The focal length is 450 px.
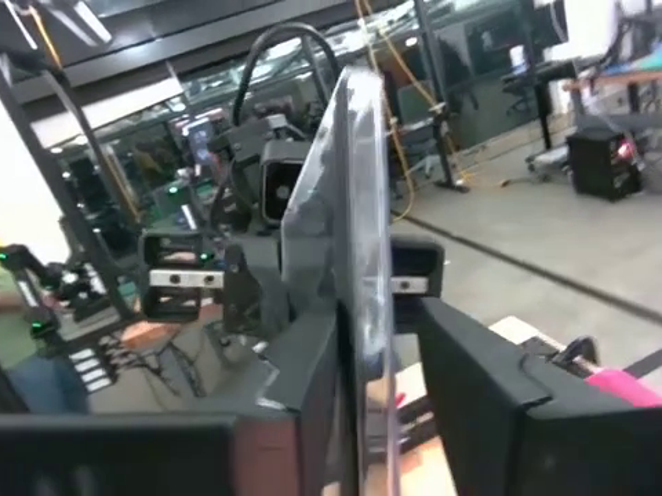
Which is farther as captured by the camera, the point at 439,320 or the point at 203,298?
the point at 203,298

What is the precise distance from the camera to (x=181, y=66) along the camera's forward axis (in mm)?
4630

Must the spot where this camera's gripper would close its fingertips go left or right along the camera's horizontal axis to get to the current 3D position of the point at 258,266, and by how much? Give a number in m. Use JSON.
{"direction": "left", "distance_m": 0.050}

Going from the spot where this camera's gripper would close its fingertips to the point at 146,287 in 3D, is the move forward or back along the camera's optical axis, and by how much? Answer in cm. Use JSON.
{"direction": "forward", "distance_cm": 15.6}

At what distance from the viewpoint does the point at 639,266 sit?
236.2 centimetres

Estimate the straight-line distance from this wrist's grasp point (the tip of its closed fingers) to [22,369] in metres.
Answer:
1.920

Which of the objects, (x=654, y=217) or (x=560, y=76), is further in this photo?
(x=560, y=76)

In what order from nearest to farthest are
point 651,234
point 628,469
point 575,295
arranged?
point 628,469 → point 575,295 → point 651,234

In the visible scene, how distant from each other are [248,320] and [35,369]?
1760mm

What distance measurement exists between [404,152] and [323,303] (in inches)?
194.25

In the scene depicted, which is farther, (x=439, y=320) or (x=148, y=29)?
(x=148, y=29)

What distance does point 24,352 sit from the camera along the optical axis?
164.0cm

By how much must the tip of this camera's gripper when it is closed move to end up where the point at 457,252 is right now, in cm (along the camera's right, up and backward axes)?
(92.5, -1.7, -320.6)

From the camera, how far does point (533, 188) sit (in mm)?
3986

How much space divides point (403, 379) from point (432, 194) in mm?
4196

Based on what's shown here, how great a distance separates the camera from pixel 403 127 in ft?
14.955

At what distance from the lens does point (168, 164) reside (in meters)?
4.618

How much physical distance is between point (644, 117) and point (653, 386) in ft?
7.046

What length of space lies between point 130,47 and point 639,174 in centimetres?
466.7

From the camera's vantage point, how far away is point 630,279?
7.496ft

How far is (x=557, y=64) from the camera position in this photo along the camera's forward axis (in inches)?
143.99

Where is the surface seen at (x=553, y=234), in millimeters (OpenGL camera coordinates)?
(1536, 91, -3041)

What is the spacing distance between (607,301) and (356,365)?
252.1 cm

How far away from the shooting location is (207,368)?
2.738 m

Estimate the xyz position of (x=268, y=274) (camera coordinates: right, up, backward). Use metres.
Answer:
(-0.031, -0.013, -0.222)

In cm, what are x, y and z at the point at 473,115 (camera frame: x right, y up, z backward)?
(154.5, 144.1, -479.1)

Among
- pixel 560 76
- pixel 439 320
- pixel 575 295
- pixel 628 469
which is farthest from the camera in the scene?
pixel 560 76
